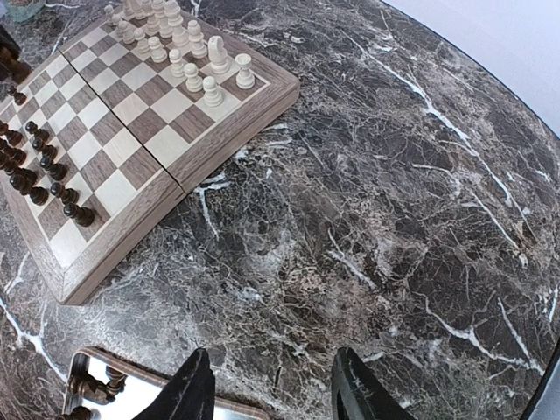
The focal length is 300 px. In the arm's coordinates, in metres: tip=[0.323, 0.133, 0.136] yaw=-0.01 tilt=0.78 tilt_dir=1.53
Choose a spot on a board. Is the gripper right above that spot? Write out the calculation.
Board: at (138, 139)
Going straight down, the gripper lands at: (269, 334)
Error right in the image ≈ -0.112 m
Error up in the image ≈ 0.156 m
Image right, in the arm's axes = (cos(yaw), sin(yaw)) = (cos(-0.01), sin(-0.01)) = (1.000, -0.010)
Image up, in the arm's axes = (-sin(yaw), cos(yaw)) = (0.010, 1.000)
Move = error right × image right + error up × image up = -0.112 × (1.000, -0.010) + 0.156 × (0.010, 1.000) = (-0.110, 0.157) m
Goal = tip + move = (0.323, 0.133) + (-0.110, 0.157) = (0.213, 0.290) m
Distance to move = √((-0.110)² + 0.157²) = 0.192 m
Lined up (within 0.02 m)? 0.192 ≥ 0.02, so no
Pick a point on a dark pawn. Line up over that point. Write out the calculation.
Dark pawn: at (82, 214)
Going straight down, the gripper lands at: (269, 334)
Error right in the image ≈ -0.146 m
Error up in the image ≈ 0.084 m
Image right, in the arm's axes = (cos(yaw), sin(yaw)) = (cos(-0.01), sin(-0.01)) = (1.000, -0.010)
Image up, in the arm's axes = (-sin(yaw), cos(yaw)) = (0.010, 1.000)
Move = error right × image right + error up × image up = -0.146 × (1.000, -0.010) + 0.084 × (0.010, 1.000) = (-0.145, 0.085) m
Goal = tip + move = (0.323, 0.133) + (-0.145, 0.085) = (0.178, 0.218) m
Distance to move = √((-0.145)² + 0.085²) = 0.168 m
Lined up to begin with (within 0.02 m)? 0.168 ≥ 0.02, so no
